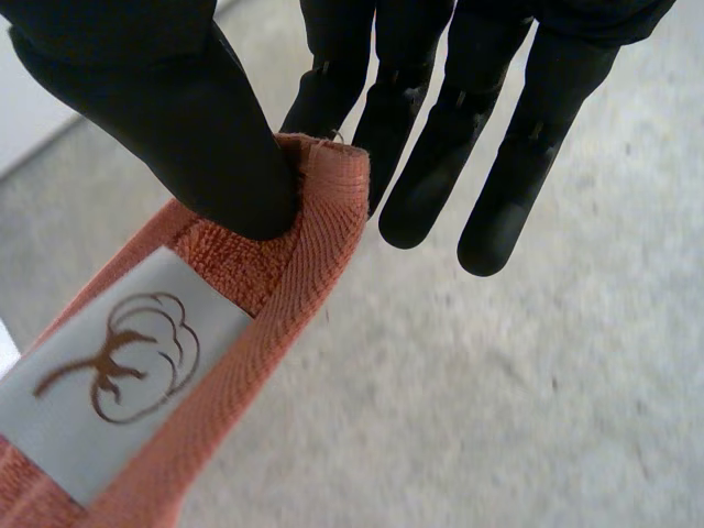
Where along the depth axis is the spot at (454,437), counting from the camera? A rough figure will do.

Close to 23 inches.

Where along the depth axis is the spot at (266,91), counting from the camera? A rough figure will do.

Close to 32 inches.

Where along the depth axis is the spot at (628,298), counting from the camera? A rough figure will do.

Close to 24 inches.

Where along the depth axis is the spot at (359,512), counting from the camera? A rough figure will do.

Close to 23 inches.

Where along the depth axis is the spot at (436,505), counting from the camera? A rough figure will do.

Close to 22 inches.

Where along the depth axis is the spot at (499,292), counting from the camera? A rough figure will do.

Close to 25 inches.

